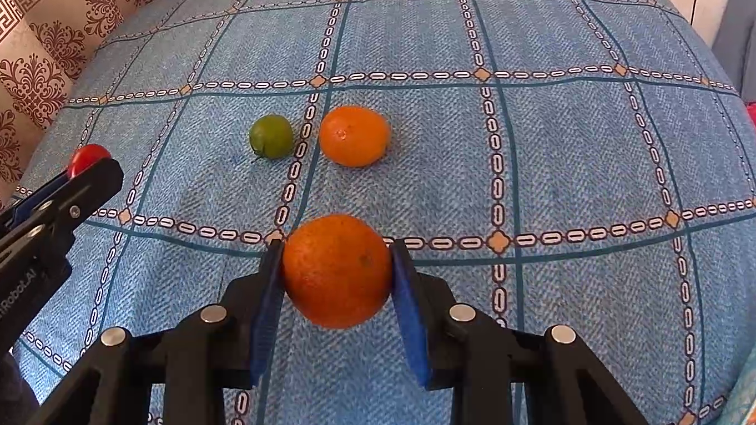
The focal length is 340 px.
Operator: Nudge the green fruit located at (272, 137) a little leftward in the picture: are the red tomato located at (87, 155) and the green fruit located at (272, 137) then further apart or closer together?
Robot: closer together
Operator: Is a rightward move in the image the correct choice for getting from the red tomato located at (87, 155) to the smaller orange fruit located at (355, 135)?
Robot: yes
